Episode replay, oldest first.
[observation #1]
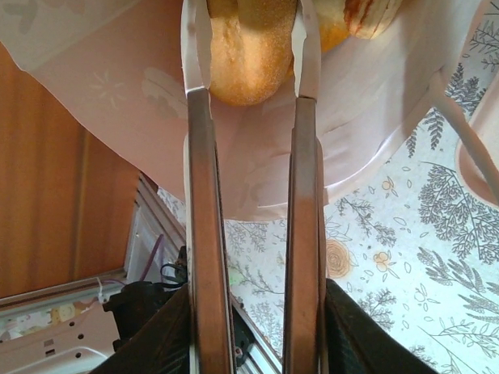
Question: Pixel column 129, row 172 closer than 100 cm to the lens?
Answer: Yes.

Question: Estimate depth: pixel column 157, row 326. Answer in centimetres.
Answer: 6.5

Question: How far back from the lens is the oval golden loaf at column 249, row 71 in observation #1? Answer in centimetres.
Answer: 15.1

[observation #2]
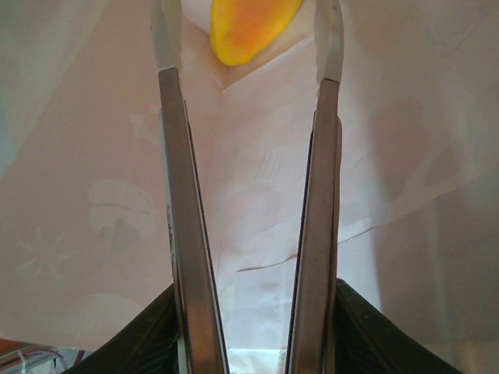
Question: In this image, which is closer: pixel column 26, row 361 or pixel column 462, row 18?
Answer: pixel column 462, row 18

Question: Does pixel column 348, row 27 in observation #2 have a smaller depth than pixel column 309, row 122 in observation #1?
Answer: No.

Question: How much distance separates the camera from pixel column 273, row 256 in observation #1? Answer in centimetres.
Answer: 38.1

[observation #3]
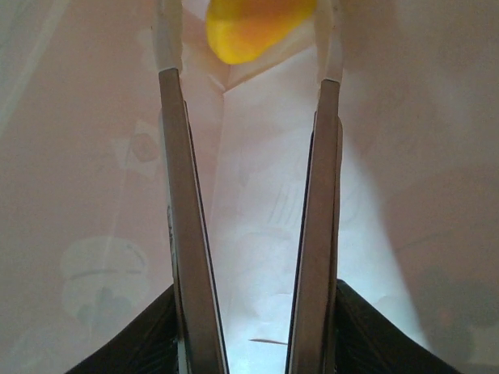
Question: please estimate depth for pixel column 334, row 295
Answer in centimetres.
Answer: 8.2

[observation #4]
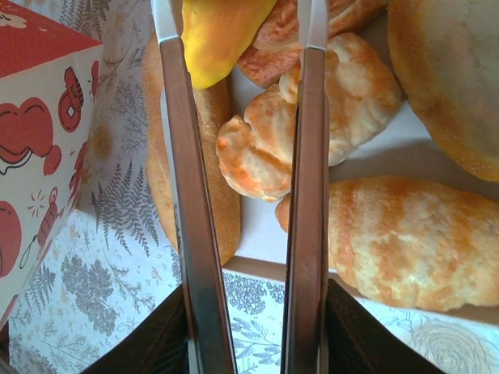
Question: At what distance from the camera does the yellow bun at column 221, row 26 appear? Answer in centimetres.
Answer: 16.1

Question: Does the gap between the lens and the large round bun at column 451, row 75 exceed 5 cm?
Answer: Yes.

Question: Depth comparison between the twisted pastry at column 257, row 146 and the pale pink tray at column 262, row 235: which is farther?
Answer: pale pink tray

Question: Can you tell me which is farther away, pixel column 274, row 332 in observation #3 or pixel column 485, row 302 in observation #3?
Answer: pixel column 274, row 332 in observation #3

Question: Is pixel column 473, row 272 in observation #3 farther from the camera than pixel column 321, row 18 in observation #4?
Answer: Yes.

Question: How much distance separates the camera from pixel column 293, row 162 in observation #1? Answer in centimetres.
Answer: 8.9

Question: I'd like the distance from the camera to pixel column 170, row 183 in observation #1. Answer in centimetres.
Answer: 18.5

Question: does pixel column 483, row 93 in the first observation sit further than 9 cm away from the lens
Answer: Yes.

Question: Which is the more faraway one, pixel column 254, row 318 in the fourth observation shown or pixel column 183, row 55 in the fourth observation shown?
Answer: pixel column 254, row 318 in the fourth observation shown

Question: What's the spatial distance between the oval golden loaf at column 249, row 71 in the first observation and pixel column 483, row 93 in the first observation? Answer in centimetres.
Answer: 17.0

